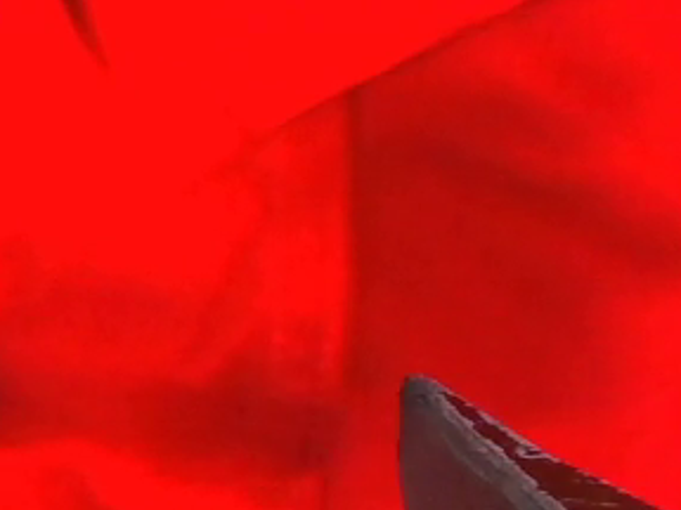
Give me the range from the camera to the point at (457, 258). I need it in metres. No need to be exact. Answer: 0.17 metres
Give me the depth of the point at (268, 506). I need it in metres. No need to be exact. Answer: 0.18 metres
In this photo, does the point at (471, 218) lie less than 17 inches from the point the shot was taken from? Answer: yes
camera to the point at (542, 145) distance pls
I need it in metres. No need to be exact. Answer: 0.17 metres
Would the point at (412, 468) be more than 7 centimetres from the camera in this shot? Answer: yes
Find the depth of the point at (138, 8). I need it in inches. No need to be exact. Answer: 6 inches
